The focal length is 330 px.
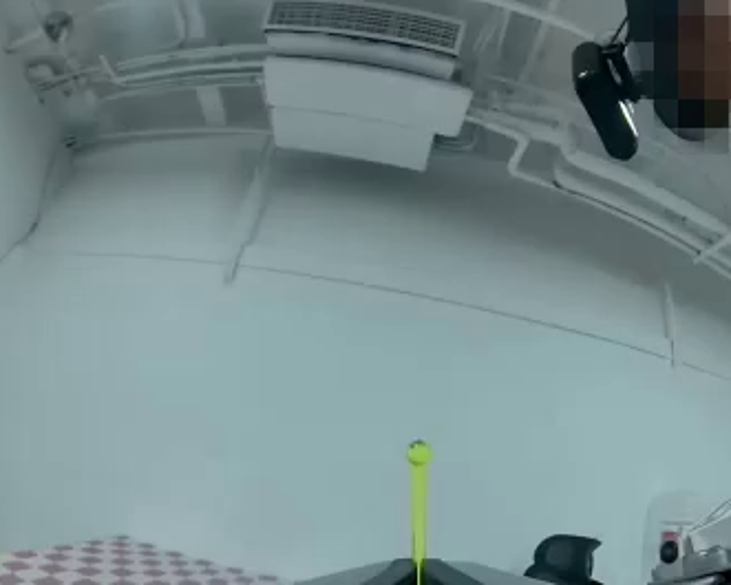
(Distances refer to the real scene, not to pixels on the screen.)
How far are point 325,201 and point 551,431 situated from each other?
1.73 m

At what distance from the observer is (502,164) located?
2256 millimetres

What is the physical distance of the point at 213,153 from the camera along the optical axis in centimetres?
220.8

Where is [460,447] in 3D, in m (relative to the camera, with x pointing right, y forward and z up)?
(0.401, 1.269, -0.650)

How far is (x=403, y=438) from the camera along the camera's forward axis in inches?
50.82

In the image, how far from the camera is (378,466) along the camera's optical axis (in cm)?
122.6

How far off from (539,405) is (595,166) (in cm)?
120.7

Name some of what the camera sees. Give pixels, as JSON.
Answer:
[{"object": "star stick", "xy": [418, 552]}]

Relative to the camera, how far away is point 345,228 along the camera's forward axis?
190.0 centimetres

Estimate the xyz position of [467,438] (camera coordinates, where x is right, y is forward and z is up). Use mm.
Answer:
(435, 1289, -618)

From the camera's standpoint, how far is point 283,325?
61.60 inches

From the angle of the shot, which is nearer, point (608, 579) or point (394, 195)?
point (608, 579)

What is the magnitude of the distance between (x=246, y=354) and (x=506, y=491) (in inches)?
52.11

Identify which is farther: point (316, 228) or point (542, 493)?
point (316, 228)

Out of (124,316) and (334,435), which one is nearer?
(334,435)

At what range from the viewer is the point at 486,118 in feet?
5.06

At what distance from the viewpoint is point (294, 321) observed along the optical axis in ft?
5.17

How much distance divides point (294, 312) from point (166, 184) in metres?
1.33
